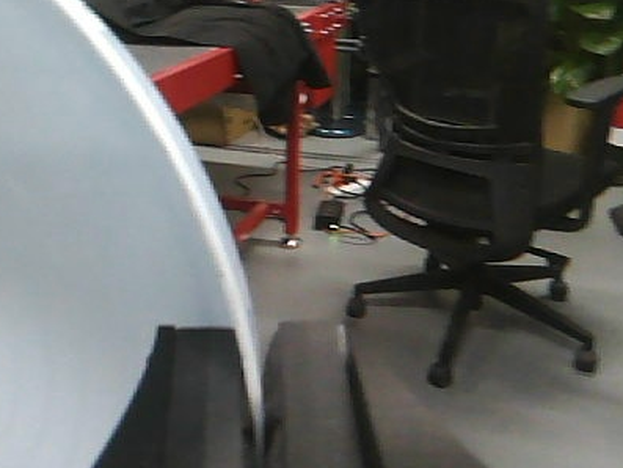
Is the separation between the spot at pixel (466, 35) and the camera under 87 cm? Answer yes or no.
No
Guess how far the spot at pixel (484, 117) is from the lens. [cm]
About 177.7 cm
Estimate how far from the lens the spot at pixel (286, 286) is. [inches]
About 93.4 in
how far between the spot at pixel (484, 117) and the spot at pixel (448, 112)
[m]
About 0.090 m
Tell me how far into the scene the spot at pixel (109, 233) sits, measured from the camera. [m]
About 0.133 m
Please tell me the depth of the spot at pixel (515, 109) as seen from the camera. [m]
About 1.726 m
